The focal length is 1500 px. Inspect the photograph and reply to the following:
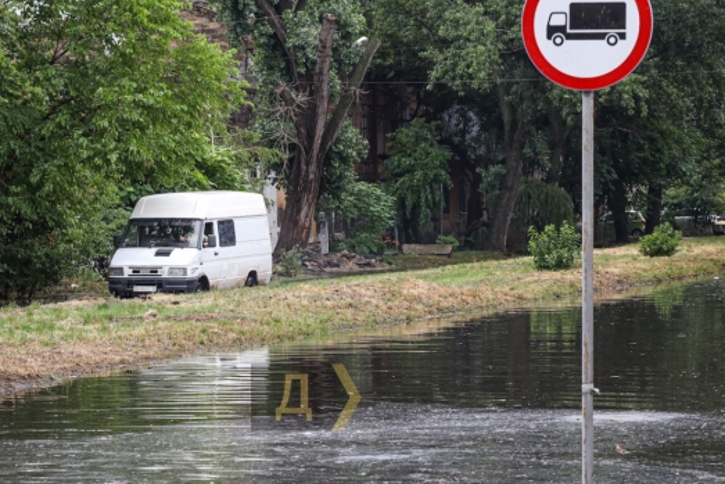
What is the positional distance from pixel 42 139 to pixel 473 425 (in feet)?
76.8

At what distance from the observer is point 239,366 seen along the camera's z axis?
57.2 ft

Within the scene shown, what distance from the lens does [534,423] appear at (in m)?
12.1

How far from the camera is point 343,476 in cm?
951

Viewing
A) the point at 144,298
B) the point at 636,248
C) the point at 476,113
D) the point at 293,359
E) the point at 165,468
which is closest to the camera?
the point at 165,468

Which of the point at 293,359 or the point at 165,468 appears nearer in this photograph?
the point at 165,468

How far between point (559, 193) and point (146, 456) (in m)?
50.6

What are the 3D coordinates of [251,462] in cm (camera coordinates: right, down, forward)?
(-75, 149, 1016)

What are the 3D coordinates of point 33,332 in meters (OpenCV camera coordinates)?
(-4.52, 1.24, 20.52)

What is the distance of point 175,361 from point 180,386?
3.12 metres

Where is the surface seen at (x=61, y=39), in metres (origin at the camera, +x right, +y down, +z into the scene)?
(-6.88, -4.63, 34.21)

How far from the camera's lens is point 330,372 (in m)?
16.7

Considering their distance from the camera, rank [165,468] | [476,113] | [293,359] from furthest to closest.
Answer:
1. [476,113]
2. [293,359]
3. [165,468]

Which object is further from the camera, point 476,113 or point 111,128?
point 476,113

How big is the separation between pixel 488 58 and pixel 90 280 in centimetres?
1908

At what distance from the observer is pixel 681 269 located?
39993mm

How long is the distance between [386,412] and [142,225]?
2280cm

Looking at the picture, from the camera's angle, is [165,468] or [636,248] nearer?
[165,468]

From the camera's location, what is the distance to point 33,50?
3418cm

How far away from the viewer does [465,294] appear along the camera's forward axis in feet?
97.4

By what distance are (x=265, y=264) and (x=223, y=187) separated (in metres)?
5.44

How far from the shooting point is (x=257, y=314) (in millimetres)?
23853

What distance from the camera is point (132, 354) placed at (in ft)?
61.2
